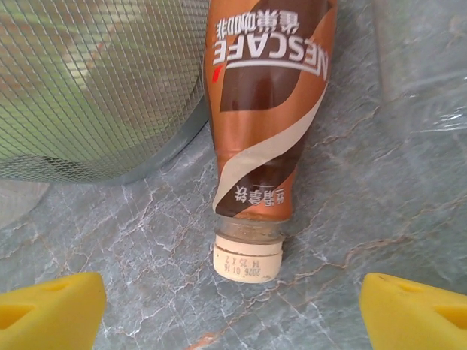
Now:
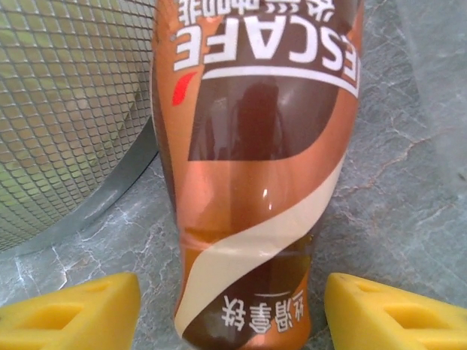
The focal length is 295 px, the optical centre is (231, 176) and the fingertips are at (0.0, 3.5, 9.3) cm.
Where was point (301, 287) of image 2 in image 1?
[282, 186]
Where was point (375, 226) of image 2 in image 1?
[347, 162]
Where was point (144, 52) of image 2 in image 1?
[201, 51]
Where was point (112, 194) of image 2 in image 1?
[181, 143]
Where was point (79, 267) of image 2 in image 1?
[160, 191]
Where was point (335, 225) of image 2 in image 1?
[321, 162]
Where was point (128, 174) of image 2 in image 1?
[191, 129]
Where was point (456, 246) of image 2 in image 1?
[398, 174]
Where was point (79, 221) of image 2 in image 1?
[160, 161]
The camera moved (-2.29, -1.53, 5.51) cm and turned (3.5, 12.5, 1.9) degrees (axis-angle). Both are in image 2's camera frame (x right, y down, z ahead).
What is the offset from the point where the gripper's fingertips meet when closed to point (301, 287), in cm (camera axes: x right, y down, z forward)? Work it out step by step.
Match in image 1: (282, 186)
Lens distortion: small
Without the rotation = (282, 186) rotated by (-3.5, -12.5, -1.9) degrees = (218, 203)
Disparity in y = 203 − 287 = -84 px
Pixels from centre = 203 − 176 = 27 px
Depth = (focal length × move down − pixels from centre × move ahead) ÷ disparity = (295 × (-1.53) − 27 × 5.51) ÷ (-84) = (-451.35 − 148.77) ÷ (-84) = -600.12 ÷ (-84) = 7.1 cm
Right of the camera = (x − centre x) × depth ÷ focal length = (301 − 231) × 7.1 ÷ 295 = 1.7 cm
Down from the camera = (y − centre y) × depth ÷ focal length = (287 − 176) × 7.1 ÷ 295 = 2.7 cm
Offset = (right, down, depth) − fingertips = (1.7, 2.7, 7.1) − (0.0, 3.5, 9.3) = (1.7, -0.8, -2.2) cm
If I closed now, would that point be between the fingertips? maybe
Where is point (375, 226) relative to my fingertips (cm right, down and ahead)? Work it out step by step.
Match in image 1: (347, 162)
Lens distortion: small
Without the rotation = (347, 162) rotated by (-3.5, -12.5, -1.9) degrees = (277, 178)
Disparity in x = 277 − 375 = -98 px
Pixels from centre = 277 − 231 = 46 px
Depth = (focal length × move right − pixels from centre × move ahead) ÷ disparity = (295 × (-2.29) − 46 × 5.51) ÷ (-98) = (-675.55 − 253.46) ÷ (-98) = -929.01 ÷ (-98) = 9.5 cm
Right of the camera = (x − centre x) × depth ÷ focal length = (375 − 231) × 9.5 ÷ 295 = 4.6 cm
Down from the camera = (y − centre y) × depth ÷ focal length = (226 − 176) × 9.5 ÷ 295 = 1.6 cm
Offset = (right, down, depth) − fingertips = (4.6, 1.6, 9.5) − (0.0, 3.5, 9.3) = (4.6, -1.9, 0.2) cm
If I closed now, would that point be between the fingertips? maybe
